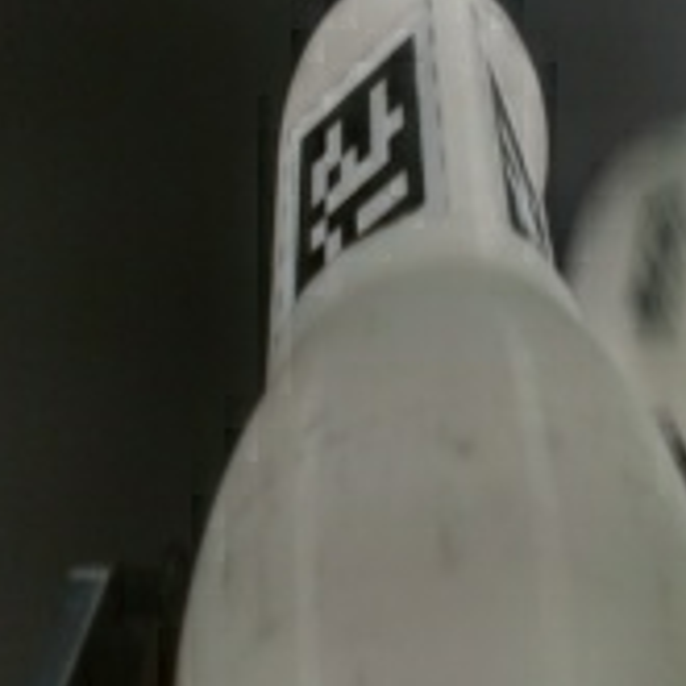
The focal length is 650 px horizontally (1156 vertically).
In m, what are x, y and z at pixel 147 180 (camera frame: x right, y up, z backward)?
(-0.066, 0.031, -0.230)

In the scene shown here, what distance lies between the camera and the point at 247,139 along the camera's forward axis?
8.99 inches

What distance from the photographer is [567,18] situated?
0.734ft

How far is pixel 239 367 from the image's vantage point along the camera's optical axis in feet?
0.746

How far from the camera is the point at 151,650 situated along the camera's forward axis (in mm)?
90

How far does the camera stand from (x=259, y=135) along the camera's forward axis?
0.228 meters

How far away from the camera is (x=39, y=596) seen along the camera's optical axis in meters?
0.230

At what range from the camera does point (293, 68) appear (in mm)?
228

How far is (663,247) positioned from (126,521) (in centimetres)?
17.4

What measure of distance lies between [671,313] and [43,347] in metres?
0.195

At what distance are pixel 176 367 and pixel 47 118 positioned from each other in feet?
0.214

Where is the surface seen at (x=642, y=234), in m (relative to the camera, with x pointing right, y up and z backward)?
(0.078, 0.016, -0.165)

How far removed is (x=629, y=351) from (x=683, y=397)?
0.022m

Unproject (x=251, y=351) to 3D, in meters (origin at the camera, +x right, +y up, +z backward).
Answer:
(-0.031, -0.001, -0.227)

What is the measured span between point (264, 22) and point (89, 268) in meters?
0.075

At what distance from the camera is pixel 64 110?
23.2cm

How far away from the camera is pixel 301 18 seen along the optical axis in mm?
228

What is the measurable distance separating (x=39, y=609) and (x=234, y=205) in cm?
9.9
